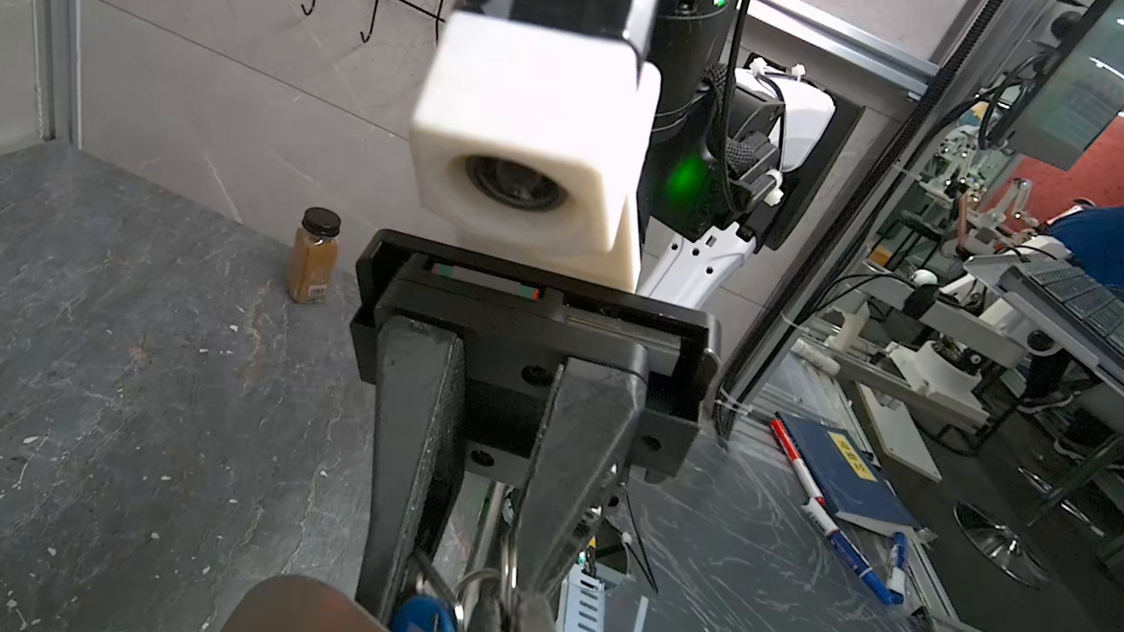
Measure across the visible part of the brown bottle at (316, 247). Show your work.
Real size ~ 11.3 cm
Edge pixels: (304, 303), (325, 209)
Size in the image = sqrt((325 - 304)**2 + (303 - 209)**2) = 96 px
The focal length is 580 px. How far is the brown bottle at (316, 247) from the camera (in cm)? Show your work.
Distance = focal length * real size / size in the image = 580 * 11.3 / 96 = 68.3 cm
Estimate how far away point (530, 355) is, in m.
0.150
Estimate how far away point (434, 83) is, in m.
0.084
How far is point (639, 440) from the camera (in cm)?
17.2
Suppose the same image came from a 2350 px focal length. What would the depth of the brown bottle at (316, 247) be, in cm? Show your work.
Distance = focal length * real size / size in the image = 2350 * 11.3 / 96 = 276.6 cm
